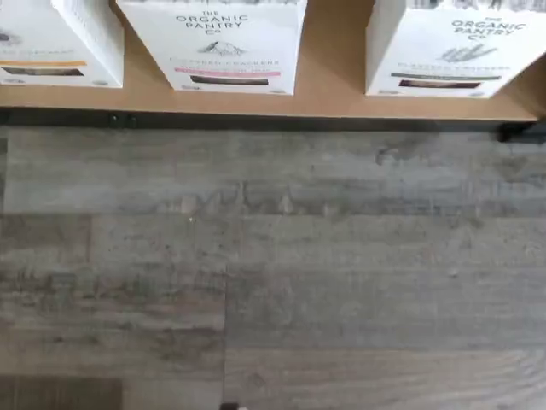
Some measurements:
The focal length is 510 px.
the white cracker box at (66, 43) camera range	0.416 m
